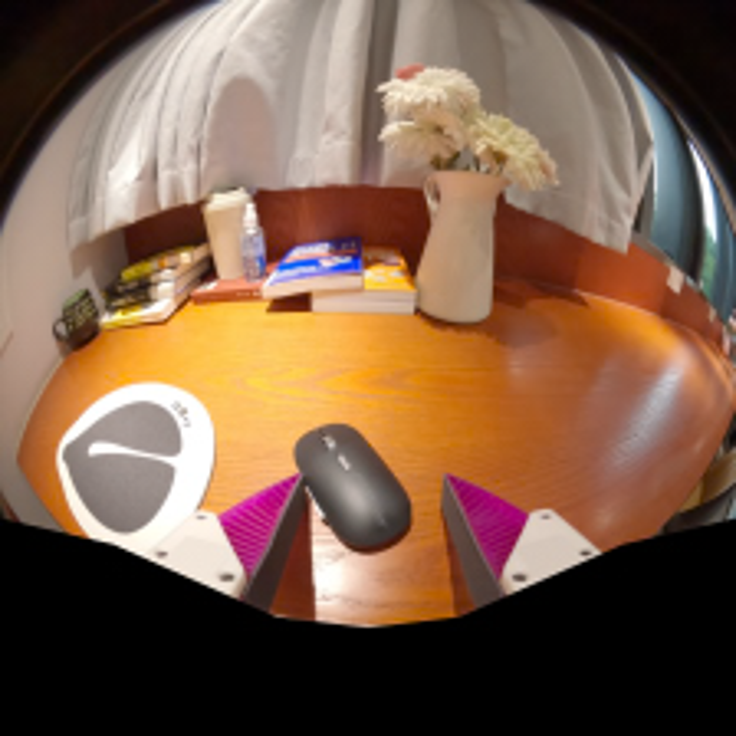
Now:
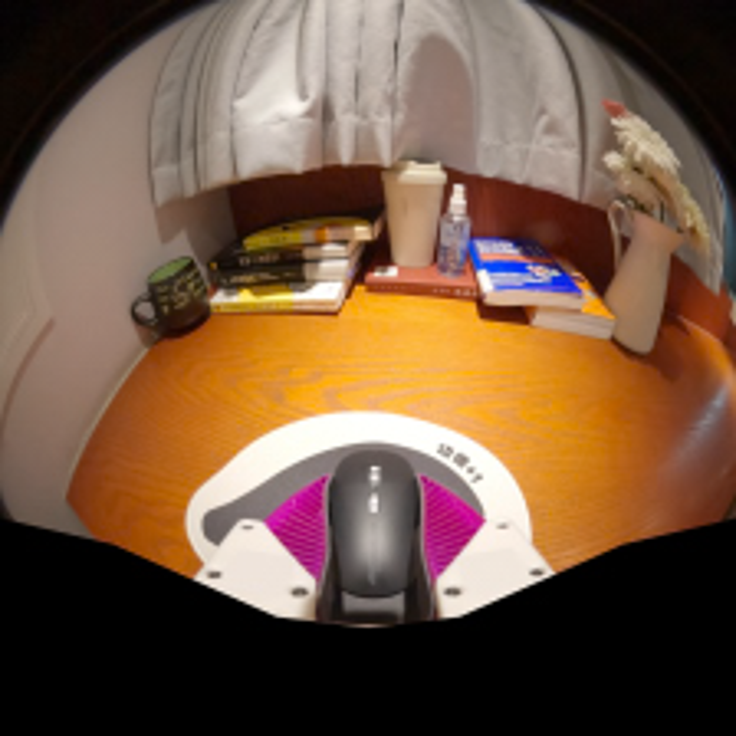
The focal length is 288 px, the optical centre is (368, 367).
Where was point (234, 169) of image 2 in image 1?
[103, 224]
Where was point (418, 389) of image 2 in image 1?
[185, 367]
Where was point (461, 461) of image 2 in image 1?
[182, 413]
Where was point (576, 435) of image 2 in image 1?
[302, 397]
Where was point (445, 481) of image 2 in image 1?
[168, 425]
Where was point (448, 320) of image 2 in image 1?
[238, 317]
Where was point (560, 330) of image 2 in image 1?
[345, 311]
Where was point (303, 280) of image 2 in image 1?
[150, 300]
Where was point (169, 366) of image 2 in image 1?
[71, 368]
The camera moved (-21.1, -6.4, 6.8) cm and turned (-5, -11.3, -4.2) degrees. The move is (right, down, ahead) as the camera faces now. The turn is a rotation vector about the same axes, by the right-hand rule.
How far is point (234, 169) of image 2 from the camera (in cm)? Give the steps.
Match in image 1: (103, 224)
Lens distortion: too large to triangulate
Depth ≈ 25.0 cm
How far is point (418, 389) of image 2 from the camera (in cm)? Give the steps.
Match in image 1: (185, 367)
Lens distortion: too large to triangulate
Depth ≈ 27.5 cm
